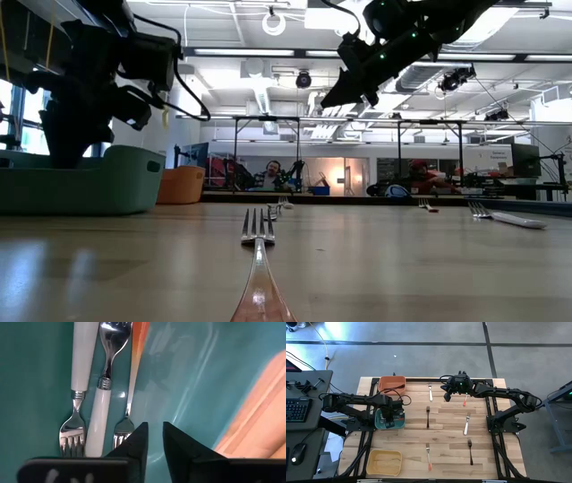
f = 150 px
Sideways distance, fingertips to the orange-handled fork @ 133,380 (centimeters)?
Around 2.0 cm left.
